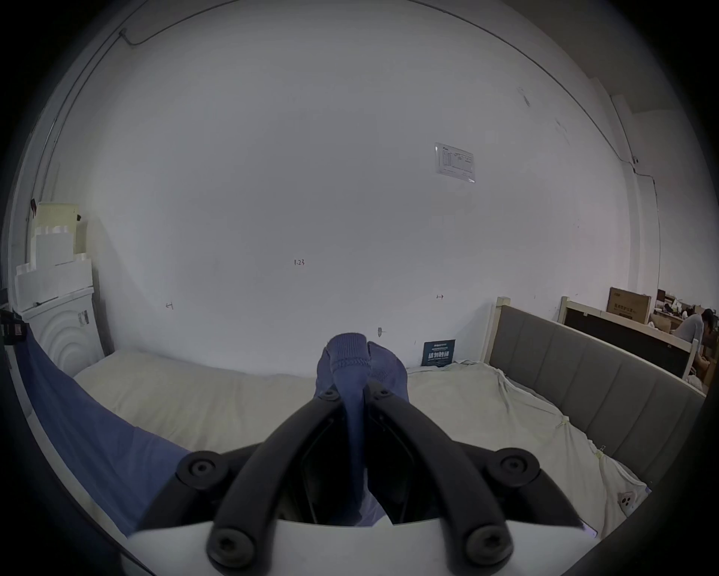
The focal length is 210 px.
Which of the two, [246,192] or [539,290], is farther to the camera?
[539,290]

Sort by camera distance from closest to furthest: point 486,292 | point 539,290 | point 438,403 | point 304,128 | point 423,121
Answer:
1. point 438,403
2. point 304,128
3. point 423,121
4. point 486,292
5. point 539,290

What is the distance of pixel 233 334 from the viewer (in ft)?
2.608

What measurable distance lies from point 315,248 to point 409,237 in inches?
15.13

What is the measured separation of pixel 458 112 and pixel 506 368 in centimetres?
128.9

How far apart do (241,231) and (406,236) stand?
66.6 cm

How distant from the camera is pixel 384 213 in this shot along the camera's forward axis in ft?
2.684

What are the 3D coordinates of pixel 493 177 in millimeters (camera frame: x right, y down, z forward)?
(699, -579, 871)

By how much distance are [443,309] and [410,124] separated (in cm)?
87.3

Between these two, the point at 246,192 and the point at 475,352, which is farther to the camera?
the point at 475,352

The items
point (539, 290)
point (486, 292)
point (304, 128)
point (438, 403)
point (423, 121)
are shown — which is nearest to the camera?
point (438, 403)

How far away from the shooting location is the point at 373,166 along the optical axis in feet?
2.546

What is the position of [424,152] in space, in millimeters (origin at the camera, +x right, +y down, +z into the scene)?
(286, -606, 797)

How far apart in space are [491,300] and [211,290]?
1.334 metres

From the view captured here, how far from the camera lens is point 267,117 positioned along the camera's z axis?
0.657 m

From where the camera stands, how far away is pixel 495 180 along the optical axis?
2.872 ft

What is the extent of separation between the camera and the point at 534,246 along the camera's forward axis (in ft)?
3.234

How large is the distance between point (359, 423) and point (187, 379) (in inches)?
36.96

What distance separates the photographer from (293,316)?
0.828 metres

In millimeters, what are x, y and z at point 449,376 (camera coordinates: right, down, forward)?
(382, 374, 810)

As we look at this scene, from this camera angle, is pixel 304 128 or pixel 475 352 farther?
pixel 475 352

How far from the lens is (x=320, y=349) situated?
0.868m

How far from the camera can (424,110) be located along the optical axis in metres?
0.757
